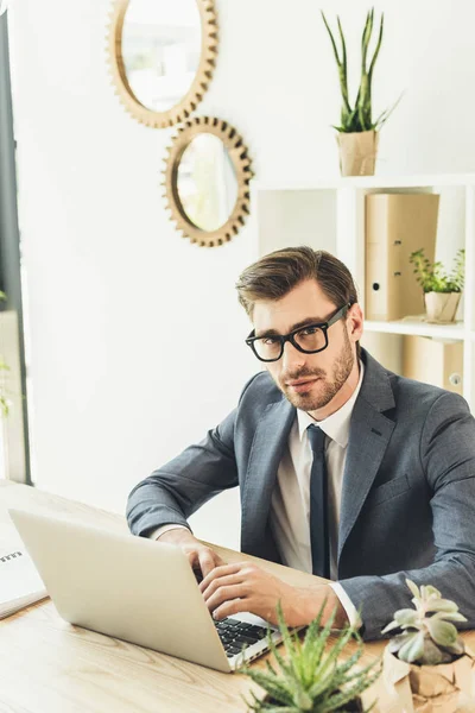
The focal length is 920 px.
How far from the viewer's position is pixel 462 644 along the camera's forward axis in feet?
3.92

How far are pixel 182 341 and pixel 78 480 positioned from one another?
1.01 m

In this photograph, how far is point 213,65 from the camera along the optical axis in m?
3.29

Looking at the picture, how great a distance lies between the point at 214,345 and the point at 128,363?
52cm

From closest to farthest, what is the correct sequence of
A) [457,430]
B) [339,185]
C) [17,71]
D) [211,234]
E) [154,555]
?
[154,555] < [457,430] < [339,185] < [211,234] < [17,71]

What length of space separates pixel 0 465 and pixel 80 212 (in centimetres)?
134

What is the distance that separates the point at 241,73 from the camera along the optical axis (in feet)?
10.6

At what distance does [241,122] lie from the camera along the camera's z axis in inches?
128

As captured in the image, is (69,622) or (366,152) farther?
(366,152)

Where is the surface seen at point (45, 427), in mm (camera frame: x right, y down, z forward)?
(-903, 333, 4355)

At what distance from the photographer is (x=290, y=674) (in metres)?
1.03

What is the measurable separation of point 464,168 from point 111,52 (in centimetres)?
159

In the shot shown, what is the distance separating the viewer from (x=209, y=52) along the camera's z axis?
326 centimetres

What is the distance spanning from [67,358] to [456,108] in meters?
2.14

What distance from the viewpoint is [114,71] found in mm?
3592

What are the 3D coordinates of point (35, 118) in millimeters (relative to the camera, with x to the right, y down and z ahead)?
(-886, -1042, 4047)

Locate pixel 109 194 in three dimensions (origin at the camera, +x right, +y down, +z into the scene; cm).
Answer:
(-52, -66, 378)

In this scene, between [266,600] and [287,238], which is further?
[287,238]

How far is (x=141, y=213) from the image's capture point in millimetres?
3676

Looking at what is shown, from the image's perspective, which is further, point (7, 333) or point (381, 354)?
point (7, 333)

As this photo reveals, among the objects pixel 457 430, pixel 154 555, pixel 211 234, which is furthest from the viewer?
pixel 211 234

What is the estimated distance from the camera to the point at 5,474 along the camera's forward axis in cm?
448

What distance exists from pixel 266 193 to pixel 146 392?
49.1 inches
